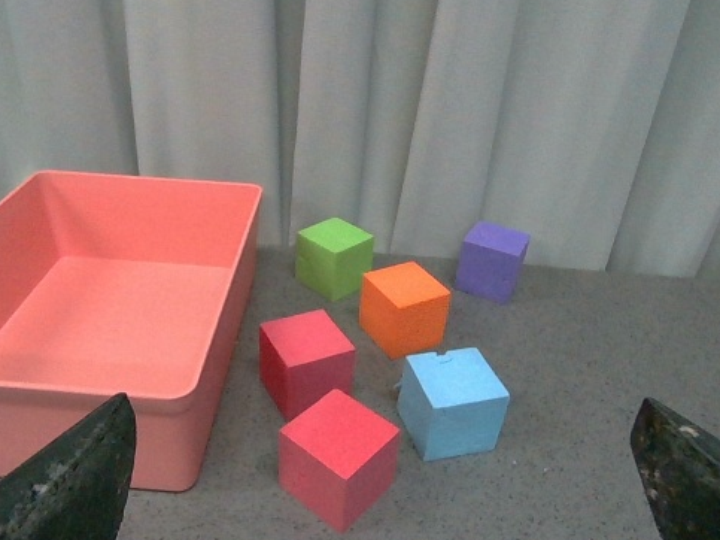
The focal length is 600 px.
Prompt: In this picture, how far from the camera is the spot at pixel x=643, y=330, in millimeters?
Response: The depth is 647 millimeters.

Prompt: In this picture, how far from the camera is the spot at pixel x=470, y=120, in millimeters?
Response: The depth is 657 millimeters.

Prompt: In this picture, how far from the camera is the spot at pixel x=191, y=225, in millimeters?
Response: The depth is 650 millimeters.

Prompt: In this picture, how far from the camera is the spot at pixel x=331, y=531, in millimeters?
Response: The depth is 393 millimeters.

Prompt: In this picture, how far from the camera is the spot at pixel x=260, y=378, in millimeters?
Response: The depth is 520 millimeters.

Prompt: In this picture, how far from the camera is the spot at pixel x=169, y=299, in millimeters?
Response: The depth is 612 millimeters.

